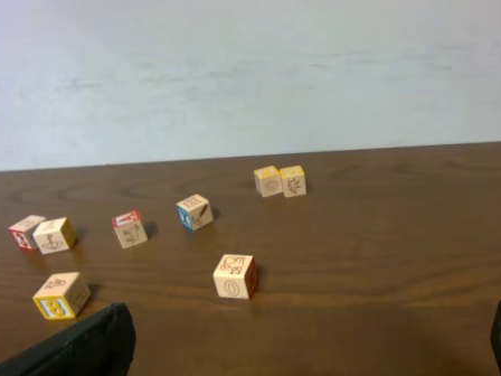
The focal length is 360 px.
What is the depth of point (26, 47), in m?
0.553
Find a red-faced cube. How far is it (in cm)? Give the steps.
Pixel: (21, 229)
Opposite edges: (20, 248), (29, 215)
Size in pixels = sqrt((29 - 20)**2 + (248 - 215)**2) = 34 px
Real size ~ 4.0 cm
Distance = focal length * real size / size in pixels = 360 * 4.0 / 34 = 42.4 cm
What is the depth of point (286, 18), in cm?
50.6
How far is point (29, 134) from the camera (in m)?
0.632
